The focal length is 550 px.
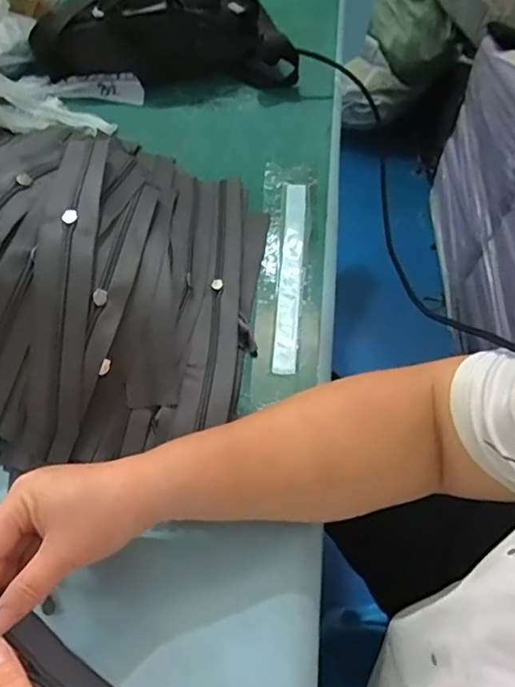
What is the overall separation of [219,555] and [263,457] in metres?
0.090

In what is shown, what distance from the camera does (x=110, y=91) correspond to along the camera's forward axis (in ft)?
2.082

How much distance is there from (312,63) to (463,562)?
21.41 inches

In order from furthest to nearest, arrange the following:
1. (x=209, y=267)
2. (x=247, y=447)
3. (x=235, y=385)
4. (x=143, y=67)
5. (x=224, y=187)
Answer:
(x=143, y=67) → (x=224, y=187) → (x=209, y=267) → (x=235, y=385) → (x=247, y=447)

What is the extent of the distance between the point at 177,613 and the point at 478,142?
3.775ft

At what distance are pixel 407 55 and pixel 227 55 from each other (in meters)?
0.916

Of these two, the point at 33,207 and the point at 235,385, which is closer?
the point at 33,207

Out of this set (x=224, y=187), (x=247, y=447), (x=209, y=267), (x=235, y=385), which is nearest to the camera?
(x=247, y=447)

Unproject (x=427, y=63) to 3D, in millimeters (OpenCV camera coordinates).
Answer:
(417, -693, 1351)

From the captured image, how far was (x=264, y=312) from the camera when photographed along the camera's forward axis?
481 millimetres

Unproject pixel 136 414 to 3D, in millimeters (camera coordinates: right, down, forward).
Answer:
(-93, 54, 418)

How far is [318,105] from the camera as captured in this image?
621mm

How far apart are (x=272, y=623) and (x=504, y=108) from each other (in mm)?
1071

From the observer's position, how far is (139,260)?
16.56 inches

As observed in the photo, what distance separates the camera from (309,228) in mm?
533

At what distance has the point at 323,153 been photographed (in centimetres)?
58.6

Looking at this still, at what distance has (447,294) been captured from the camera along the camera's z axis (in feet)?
4.423

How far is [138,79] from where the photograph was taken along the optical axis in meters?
0.620

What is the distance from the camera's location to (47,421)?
401 mm

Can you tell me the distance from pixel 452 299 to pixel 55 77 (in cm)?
100.8

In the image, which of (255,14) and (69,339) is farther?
(255,14)

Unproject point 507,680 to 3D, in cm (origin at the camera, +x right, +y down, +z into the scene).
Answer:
(11.0, 14.8, 25.6)
